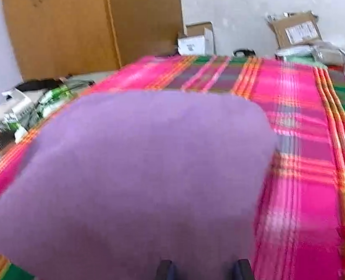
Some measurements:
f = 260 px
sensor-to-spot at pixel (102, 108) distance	248 millimetres
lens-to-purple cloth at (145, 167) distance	164 millimetres
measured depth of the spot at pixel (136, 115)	220 millimetres
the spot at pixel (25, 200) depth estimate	156 millimetres
